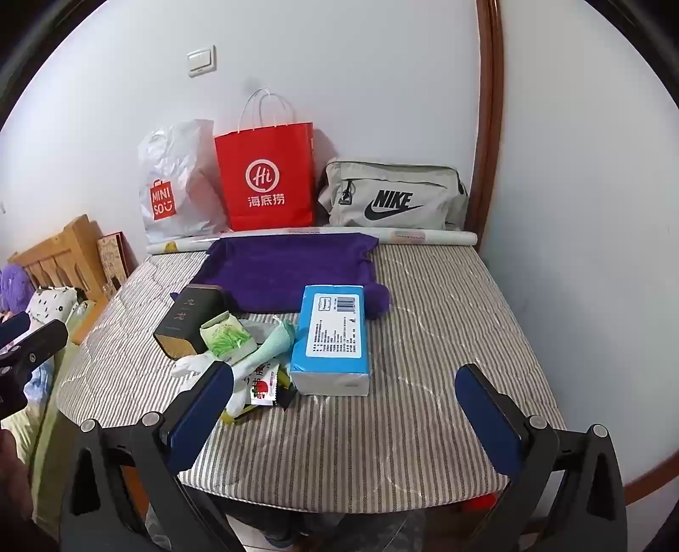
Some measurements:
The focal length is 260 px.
Question: How far is the spot at (180,162) from me, looking through this camera, in cm?
Answer: 49.5

Question: Is the camera closer to the spot at (343,483) than to the spot at (347,242)?
Answer: yes

Question: the depth at the spot at (542,429), in cm?
Answer: 5.4

